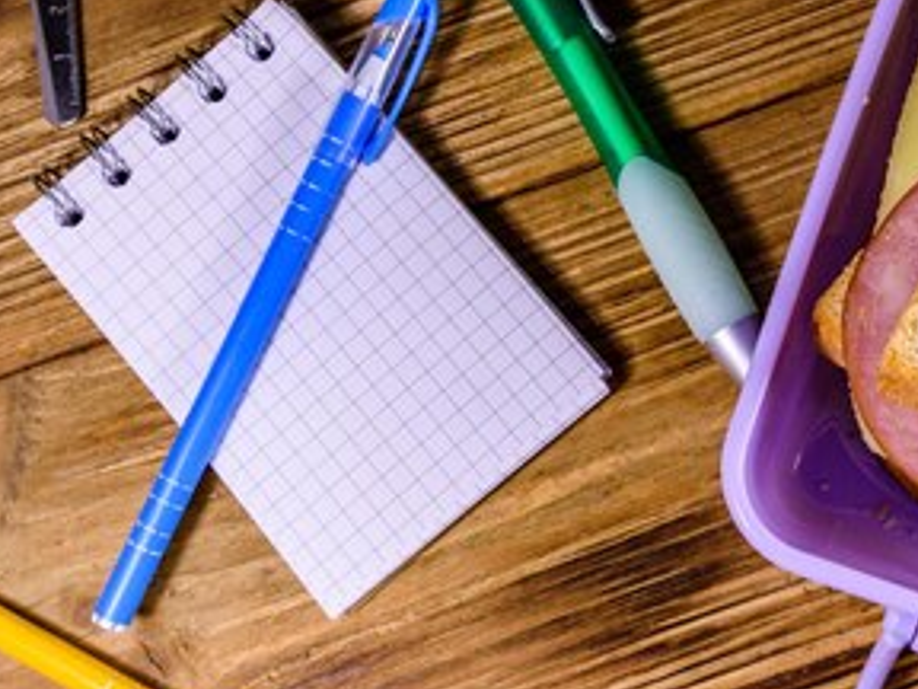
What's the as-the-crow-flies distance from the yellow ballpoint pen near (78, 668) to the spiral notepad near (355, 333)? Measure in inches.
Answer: 3.6 inches
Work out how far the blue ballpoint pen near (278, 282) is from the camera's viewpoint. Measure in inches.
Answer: 21.5 inches
